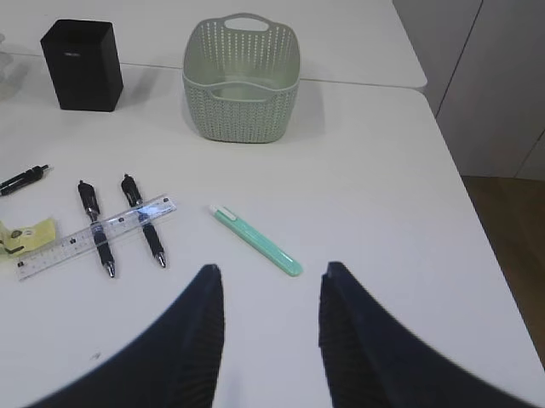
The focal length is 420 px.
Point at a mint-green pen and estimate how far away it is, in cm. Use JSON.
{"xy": [256, 240], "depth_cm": 44.3}
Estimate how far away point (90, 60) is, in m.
0.55
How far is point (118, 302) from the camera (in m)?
0.39
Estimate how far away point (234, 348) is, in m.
0.37
